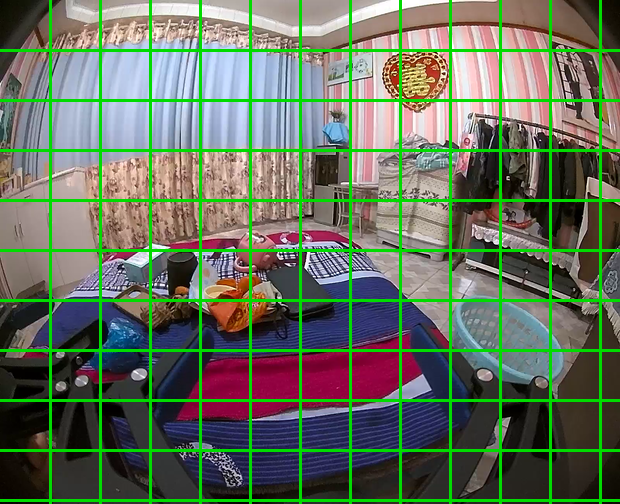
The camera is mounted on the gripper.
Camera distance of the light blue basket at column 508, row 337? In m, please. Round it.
0.4m
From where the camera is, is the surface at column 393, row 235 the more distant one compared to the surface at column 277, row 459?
Yes
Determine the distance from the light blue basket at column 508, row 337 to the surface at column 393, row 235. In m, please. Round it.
1.9m
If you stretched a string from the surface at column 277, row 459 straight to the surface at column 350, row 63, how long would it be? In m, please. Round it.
3.6m
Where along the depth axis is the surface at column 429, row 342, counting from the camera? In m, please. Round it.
0.1m
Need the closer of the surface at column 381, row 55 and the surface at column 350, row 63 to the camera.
The surface at column 381, row 55
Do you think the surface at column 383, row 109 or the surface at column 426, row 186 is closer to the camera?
The surface at column 426, row 186
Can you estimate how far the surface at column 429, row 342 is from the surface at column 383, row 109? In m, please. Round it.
3.0m
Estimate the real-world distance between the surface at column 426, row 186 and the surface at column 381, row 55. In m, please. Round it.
1.9m
